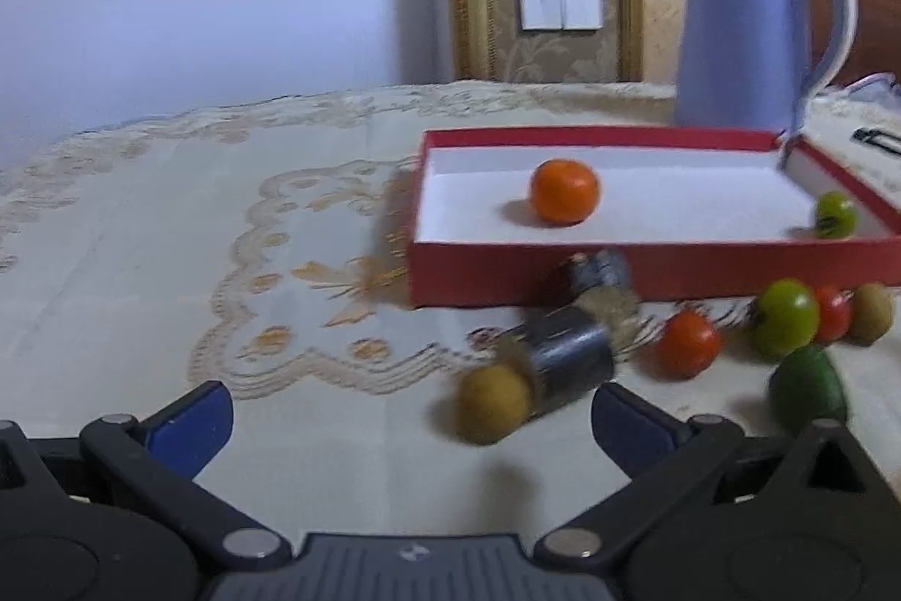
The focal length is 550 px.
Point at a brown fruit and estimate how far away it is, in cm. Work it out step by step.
Location: (494, 402)
Endpoints: (453, 408), (532, 398)
Size in pixels = √((532 − 453)² + (408 − 398)²) = 80 px
Physical size ≈ 2.8 cm
Distance from the camera = focal length × physical size ÷ size in pixels = 550 × 2.8 ÷ 80 = 19.2 cm
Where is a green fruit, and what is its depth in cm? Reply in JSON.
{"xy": [806, 387], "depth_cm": 15.9}
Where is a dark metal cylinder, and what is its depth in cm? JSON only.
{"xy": [567, 358], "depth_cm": 18.4}
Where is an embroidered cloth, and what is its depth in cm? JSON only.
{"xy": [134, 244], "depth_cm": 34.7}
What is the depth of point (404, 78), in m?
1.021
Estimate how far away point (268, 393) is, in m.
0.213
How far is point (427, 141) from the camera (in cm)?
40.0
